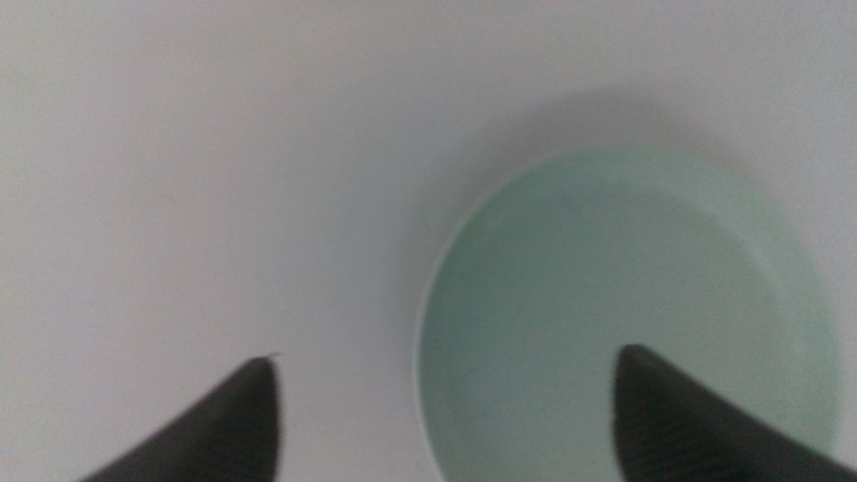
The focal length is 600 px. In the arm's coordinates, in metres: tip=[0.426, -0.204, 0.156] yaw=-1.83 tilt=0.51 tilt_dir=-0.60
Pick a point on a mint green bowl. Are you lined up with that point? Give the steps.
Mint green bowl: pixel (626, 248)
Spot straight below the gripper: (385, 346)
Offset right in the image ≈ 0.110 m
Offset up in the image ≈ 0.037 m
Image right, in the arm's axes = (cos(yaw), sin(yaw)) = (cos(-1.83), sin(-1.83)) = (-0.256, -0.967)
Image up, in the arm's axes = (-sin(yaw), cos(yaw)) = (0.967, -0.256)
Move = offset right × image right + offset up × image up = 0.110 × (-0.256, -0.967) + 0.037 × (0.967, -0.256) = (0.008, -0.116) m
Target = tip + move = (0.426, -0.204) + (0.008, -0.116) = (0.434, -0.320) m
Distance to move = √(0.008² + (-0.116)²) = 0.116 m
Lined up (within 0.02 m)? 0.116 ≥ 0.02, so no
